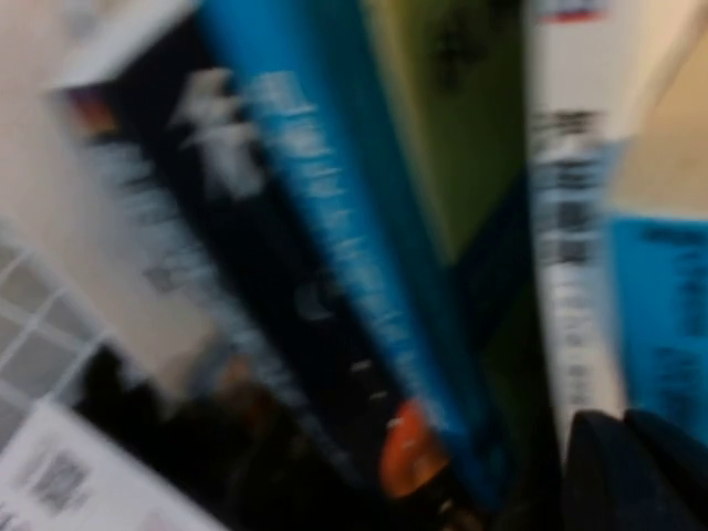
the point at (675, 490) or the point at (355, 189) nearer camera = the point at (675, 490)
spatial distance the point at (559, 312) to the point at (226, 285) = 3 inches
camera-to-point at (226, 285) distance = 6 inches
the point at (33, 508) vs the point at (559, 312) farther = the point at (33, 508)
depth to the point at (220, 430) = 11 inches
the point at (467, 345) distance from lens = 8 inches
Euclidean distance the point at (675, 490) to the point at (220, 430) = 9 inches
